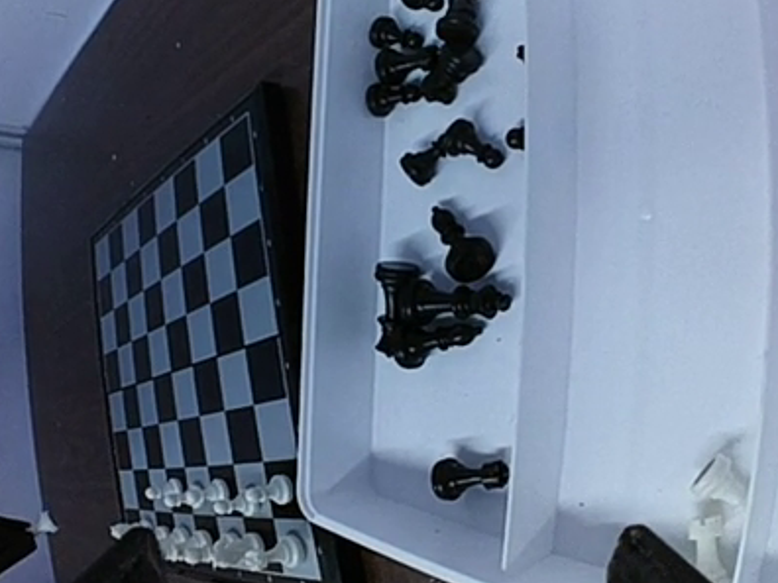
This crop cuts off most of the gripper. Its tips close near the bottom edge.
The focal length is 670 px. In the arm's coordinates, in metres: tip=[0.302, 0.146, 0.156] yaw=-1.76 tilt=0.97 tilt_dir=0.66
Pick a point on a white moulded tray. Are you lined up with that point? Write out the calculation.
White moulded tray: at (714, 152)
Where the gripper would land if lowered straight down: (715, 430)
Error right in the image: about 0.005 m
Error up in the image: about 0.089 m
Image right, in the arm's axes = (cos(yaw), sin(yaw)) = (cos(-1.76), sin(-1.76)) = (-0.188, -0.982)
Image up, in the arm's axes = (-sin(yaw), cos(yaw)) = (0.982, -0.188)
Move = error right * image right + error up * image up = 0.005 * (-0.188, -0.982) + 0.089 * (0.982, -0.188) = (0.086, -0.022) m
New position = tip + move = (0.302, 0.146) + (0.086, -0.022) = (0.388, 0.124) m
Length of the move = sqrt(0.086^2 + (-0.022)^2) = 0.089 m
Lined up (within 0.02 m)? 0.089 >= 0.02, so no
